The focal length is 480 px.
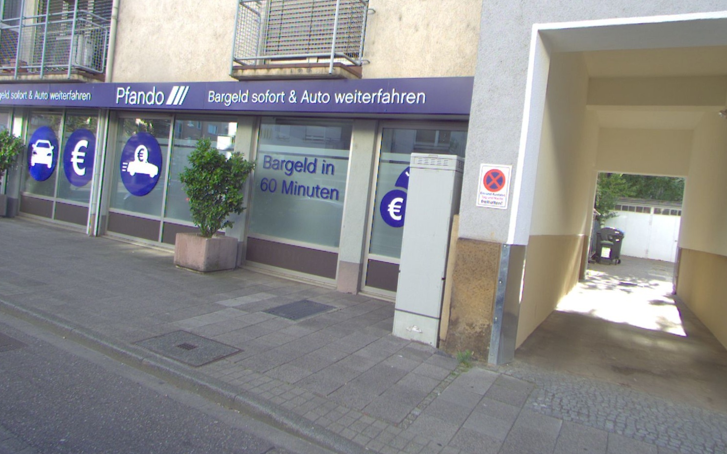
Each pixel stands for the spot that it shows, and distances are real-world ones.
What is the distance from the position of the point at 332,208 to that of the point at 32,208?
7.99m

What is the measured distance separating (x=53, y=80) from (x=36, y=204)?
117 inches

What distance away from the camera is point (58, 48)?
9.71m

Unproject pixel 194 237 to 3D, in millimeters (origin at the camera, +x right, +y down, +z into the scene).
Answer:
(-2628, 154, 7547)

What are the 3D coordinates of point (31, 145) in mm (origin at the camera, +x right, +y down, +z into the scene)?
(-7618, -1811, 11108)

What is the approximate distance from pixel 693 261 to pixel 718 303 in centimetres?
356

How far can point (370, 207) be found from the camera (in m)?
6.91

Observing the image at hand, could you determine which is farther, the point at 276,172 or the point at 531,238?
the point at 276,172

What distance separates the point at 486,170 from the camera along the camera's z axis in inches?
183

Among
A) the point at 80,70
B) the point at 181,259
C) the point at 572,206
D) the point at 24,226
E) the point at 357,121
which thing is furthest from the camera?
the point at 24,226

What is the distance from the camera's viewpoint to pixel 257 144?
7.93 metres

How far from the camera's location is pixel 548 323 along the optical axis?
270 inches

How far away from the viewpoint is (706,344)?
6.75 m

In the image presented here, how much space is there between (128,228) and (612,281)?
12977 mm

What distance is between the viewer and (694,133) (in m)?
12.3

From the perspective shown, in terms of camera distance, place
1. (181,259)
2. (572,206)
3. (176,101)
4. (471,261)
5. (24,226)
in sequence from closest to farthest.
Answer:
1. (471,261)
2. (181,259)
3. (176,101)
4. (572,206)
5. (24,226)

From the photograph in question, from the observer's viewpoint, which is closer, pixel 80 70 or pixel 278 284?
pixel 278 284

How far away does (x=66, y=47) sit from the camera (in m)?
9.59

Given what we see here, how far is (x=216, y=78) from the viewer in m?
8.29

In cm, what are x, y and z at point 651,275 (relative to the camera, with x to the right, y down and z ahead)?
(1038, 167, 1744)

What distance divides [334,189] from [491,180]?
304 centimetres

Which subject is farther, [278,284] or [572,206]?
[572,206]

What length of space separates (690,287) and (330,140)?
8499 millimetres
